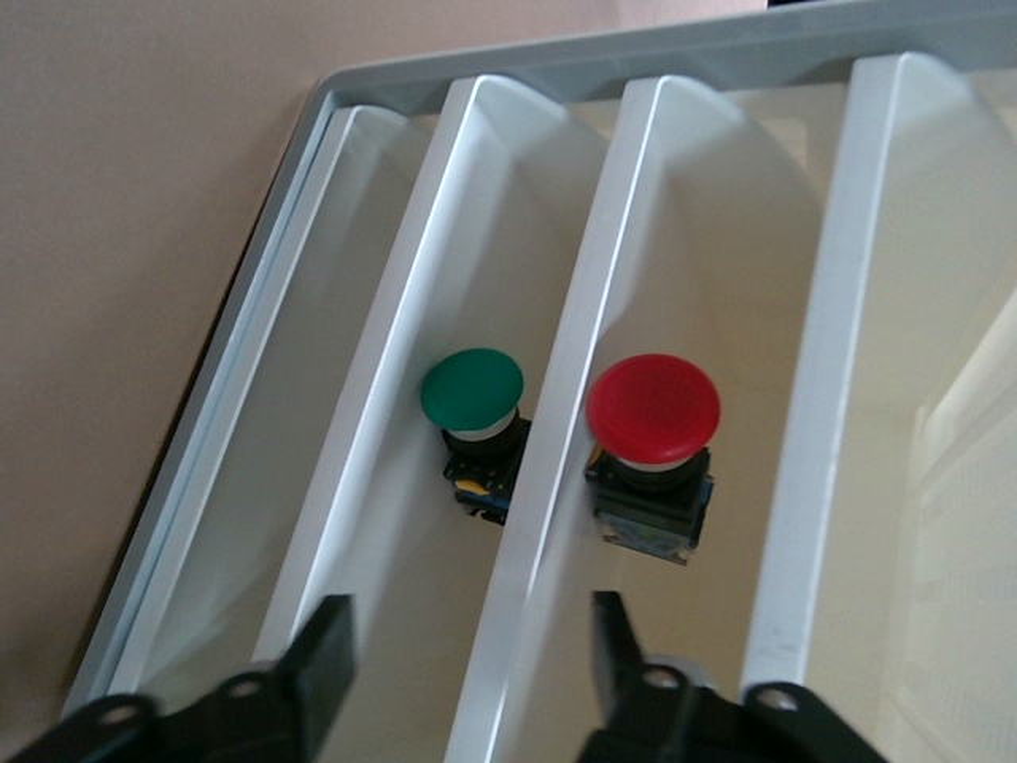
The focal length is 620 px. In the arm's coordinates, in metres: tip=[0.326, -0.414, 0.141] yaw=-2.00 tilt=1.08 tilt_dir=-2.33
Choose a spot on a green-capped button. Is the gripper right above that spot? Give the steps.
Green-capped button: pixel (472, 393)
Going straight down, the gripper lands at: (305, 553)
Gap right in the picture ≈ 0.074 m
Gap up in the picture ≈ 0.031 m
Picture right, in the arm's axes = (cos(yaw), sin(yaw)) = (cos(-2.00), sin(-2.00)) = (-0.416, -0.909)
Picture up, in the arm's axes = (-sin(yaw), cos(yaw)) = (0.909, -0.416)
Move = gap right × picture right + gap up × picture up = 0.074 × (-0.416, -0.909) + 0.031 × (0.909, -0.416) = (-0.003, -0.080) m
Goal = tip + move = (0.326, -0.414) + (-0.003, -0.080) = (0.323, -0.494) m
Distance to move = √((-0.003)² + (-0.080)²) = 0.080 m
Lined up (within 0.02 m)? 0.080 ≥ 0.02, so no
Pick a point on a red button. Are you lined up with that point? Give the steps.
Red button: pixel (652, 417)
Going straight down, the gripper lands at: (305, 553)
Gap right in the picture ≈ 0.054 m
Gap up in the picture ≈ 0.045 m
Picture right, in the arm's axes = (cos(yaw), sin(yaw)) = (cos(-2.00), sin(-2.00)) = (-0.416, -0.909)
Picture up, in the arm's axes = (-sin(yaw), cos(yaw)) = (0.909, -0.416)
Move = gap right × picture right + gap up × picture up = 0.054 × (-0.416, -0.909) + 0.045 × (0.909, -0.416) = (0.018, -0.068) m
Goal = tip + move = (0.326, -0.414) + (0.018, -0.068) = (0.344, -0.482) m
Distance to move = √(0.018² + (-0.068)²) = 0.070 m
Lined up (within 0.02 m)? 0.070 ≥ 0.02, so no
